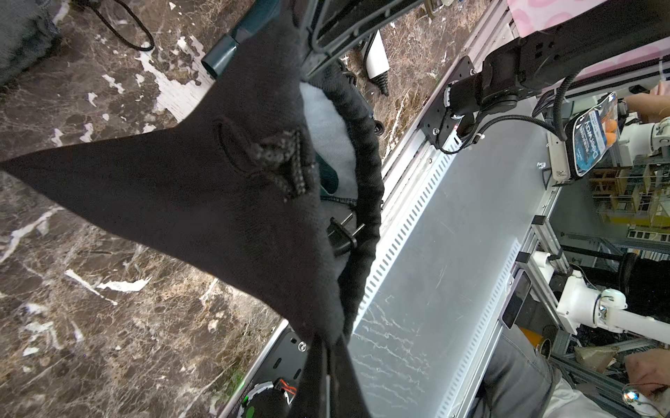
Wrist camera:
Query: In this picture, how far from the camera is point (400,182)?
Result: 440 mm
Query: In this picture, how far from the camera is point (538,217)?
Result: 677 mm
Query: In this picture, how far from the camera is point (69,383)?
Result: 243 mm
Query: In this picture, how far from the camera is point (507,155)?
Result: 601 mm
Query: In this picture, how far from the camera is point (478,332)?
Result: 595 mm
Query: In this picture, how far from the camera is point (216,401)?
Result: 313 mm
